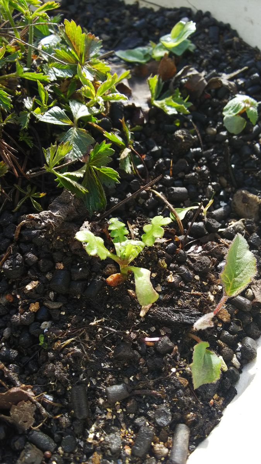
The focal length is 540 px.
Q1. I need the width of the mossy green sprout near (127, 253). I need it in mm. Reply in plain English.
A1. Around 31 millimeters, I'd say.

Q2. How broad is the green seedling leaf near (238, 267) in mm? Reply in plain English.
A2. About 11 millimeters across.

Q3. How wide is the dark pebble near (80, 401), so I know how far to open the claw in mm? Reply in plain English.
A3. About 5 millimeters across.

